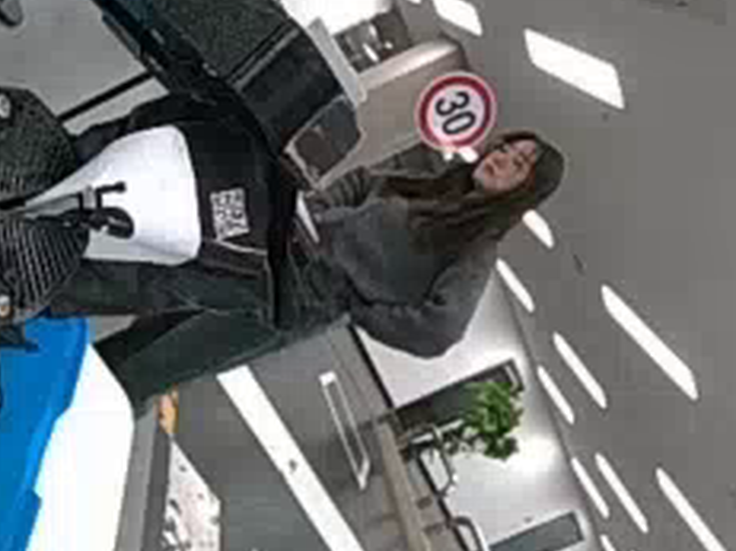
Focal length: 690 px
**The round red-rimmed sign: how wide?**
roughly 0.45m

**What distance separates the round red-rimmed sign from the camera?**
roughly 3.89m

